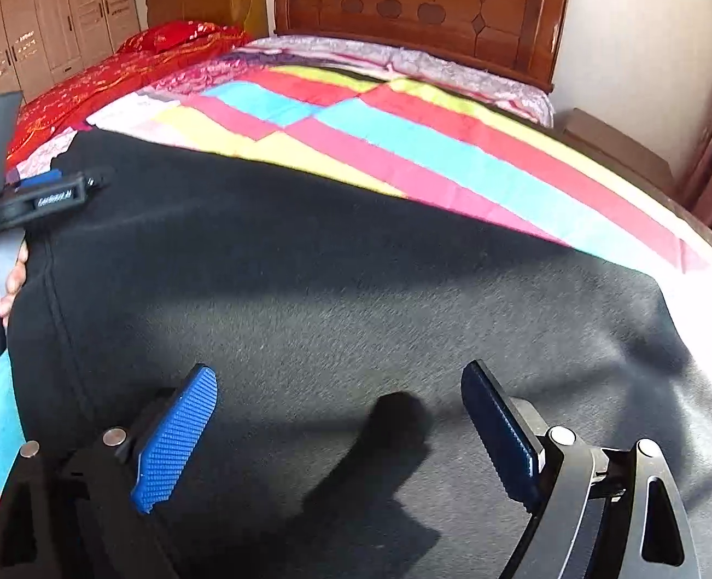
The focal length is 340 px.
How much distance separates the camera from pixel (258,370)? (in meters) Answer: 0.135 meters, roughly.
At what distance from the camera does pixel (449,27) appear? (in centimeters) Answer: The camera is 102.3 centimeters from pixel (449,27).
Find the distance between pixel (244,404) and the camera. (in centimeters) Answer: Depth: 12.6 centimeters.
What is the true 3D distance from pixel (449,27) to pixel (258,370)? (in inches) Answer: Looks like 57.7 inches.
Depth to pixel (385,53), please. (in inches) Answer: Roughly 45.7 inches.
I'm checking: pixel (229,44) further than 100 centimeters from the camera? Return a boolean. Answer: True
